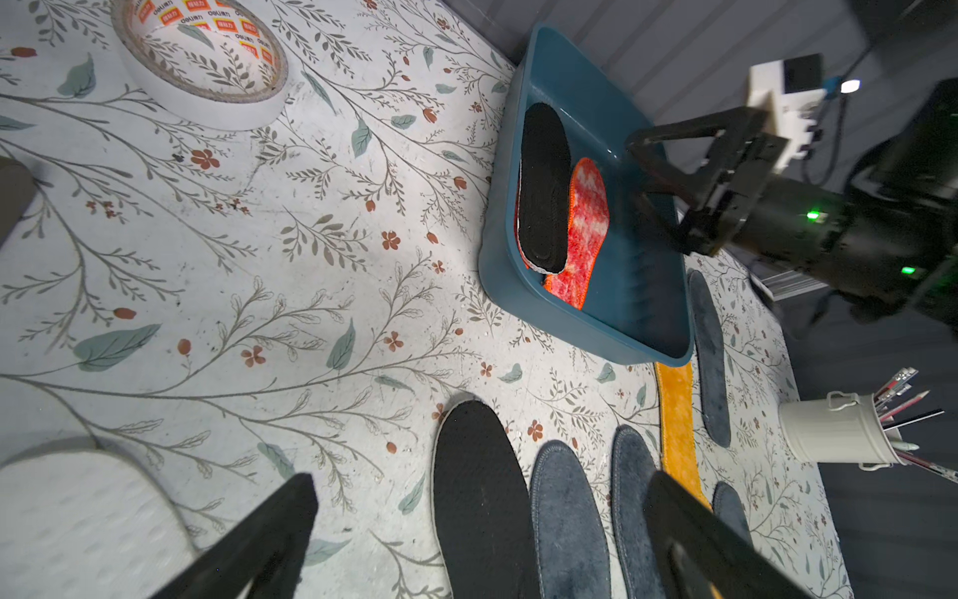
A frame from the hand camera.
What left-right and up-down translation of the end effector aligns it with the tape roll at pixel (204, 57), leaving depth alone? Give it in cm. Reply in plain English.
Answer:
19.5 centimetres to the left and 12.5 centimetres up, roughly.
Robot self-check: advance 13 centimetres in gripper direction; still short of the red-orange insole at pixel (567, 285)? True or false?
Answer:
True
How far is the black insole at pixel (547, 158) from the end effector fingertips? Give it in cm. Reply in plain English.
Answer:
Something like 35.7 centimetres.
How far forward of the tool tip is the tape roll at pixel (204, 57), along the tool axis? Give it in cm. Reply in plain English.
Answer:
Roughly 22.4 centimetres ahead of the tips.
